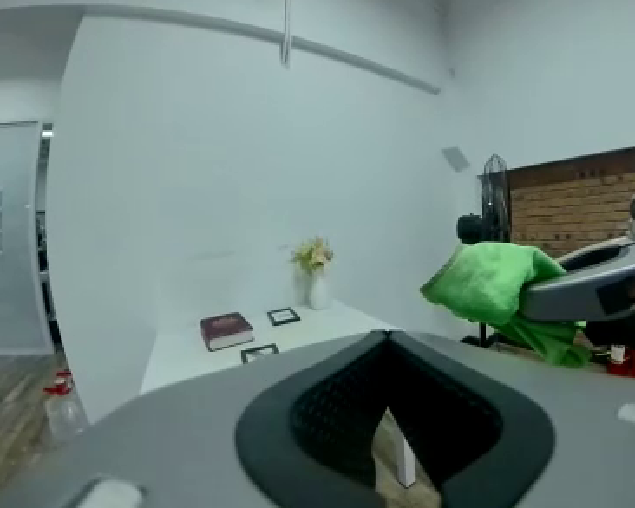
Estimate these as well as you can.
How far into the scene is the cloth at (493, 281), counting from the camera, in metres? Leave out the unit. 0.13
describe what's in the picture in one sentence A robot gripper at right holds a green cloth, with a white table against a white wall holding a dark red book, flowers in a white vase and small black frames.
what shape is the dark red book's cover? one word Rectangular
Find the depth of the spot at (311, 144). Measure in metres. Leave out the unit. 1.26
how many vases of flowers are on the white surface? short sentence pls There is one vase of flowers.
